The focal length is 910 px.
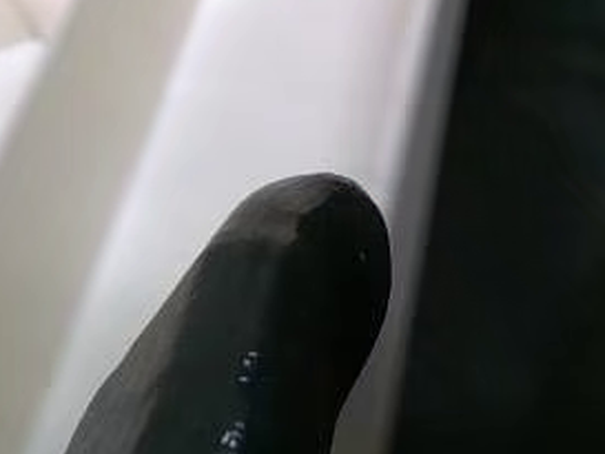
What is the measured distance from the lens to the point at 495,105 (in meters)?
0.158

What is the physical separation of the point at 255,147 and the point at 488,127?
4.2cm

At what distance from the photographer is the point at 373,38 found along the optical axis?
159 mm

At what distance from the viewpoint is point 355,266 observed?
0.292ft

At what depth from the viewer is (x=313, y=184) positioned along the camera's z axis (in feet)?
0.322

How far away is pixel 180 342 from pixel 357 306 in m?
0.023

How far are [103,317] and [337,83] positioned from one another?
0.182ft

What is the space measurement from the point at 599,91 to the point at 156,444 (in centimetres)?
11.7

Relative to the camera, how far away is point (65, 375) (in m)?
0.149

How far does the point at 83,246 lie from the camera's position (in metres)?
0.165

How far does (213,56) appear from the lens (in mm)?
179

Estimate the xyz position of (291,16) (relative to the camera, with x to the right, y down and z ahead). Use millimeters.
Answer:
(-2, -40, 169)

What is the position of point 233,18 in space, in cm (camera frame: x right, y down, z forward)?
(-1.3, -4.0, 17.6)

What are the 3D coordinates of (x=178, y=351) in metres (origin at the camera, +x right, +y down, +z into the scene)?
(-0.009, 0.009, 0.068)

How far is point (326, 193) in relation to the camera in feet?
0.300

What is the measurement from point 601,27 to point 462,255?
55 millimetres

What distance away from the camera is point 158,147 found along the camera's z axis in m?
0.180
